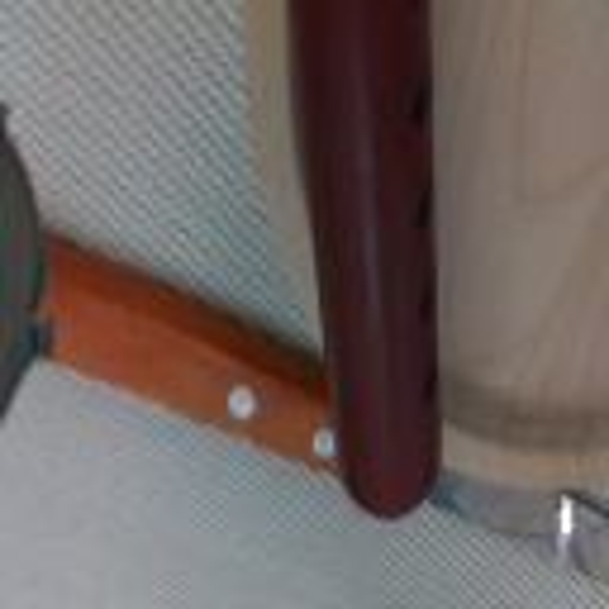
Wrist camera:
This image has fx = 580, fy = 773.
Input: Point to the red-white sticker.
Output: I don't see any red-white sticker in this image.
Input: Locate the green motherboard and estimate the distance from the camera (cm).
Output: I can't tell, because I don't see any green motherboard.
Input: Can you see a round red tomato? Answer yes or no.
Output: no
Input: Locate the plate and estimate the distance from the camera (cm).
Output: 511,216, 12.2 centimetres
